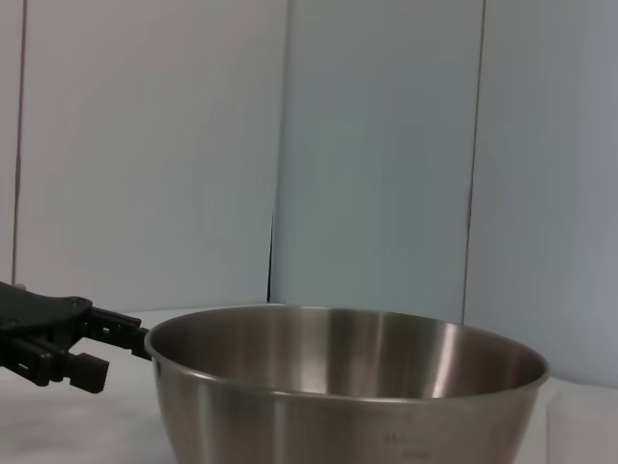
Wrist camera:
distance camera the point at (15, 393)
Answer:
20.3 in
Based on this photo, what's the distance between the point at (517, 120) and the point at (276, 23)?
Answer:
17.2 in
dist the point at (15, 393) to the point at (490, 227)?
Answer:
20.9 in
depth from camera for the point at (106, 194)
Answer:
33.3 in
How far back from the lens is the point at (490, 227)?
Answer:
27.9 in
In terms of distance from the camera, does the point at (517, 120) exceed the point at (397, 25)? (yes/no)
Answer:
no
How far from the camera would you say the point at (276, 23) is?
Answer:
36.7 in
